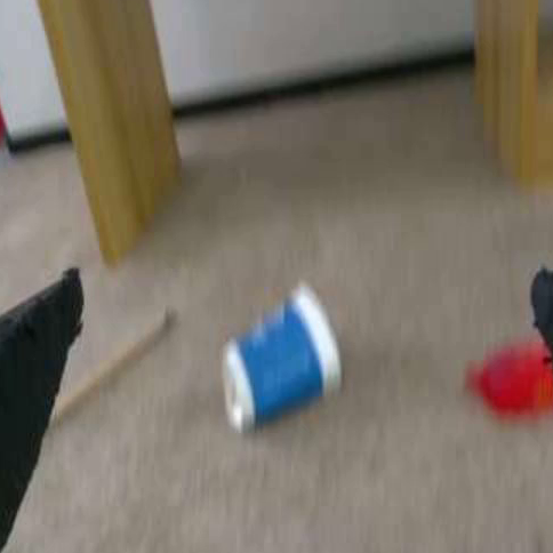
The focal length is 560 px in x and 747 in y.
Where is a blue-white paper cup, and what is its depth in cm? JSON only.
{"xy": [281, 371], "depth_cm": 57.4}
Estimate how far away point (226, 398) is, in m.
0.598
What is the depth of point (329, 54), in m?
1.397
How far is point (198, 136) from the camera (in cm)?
139.7
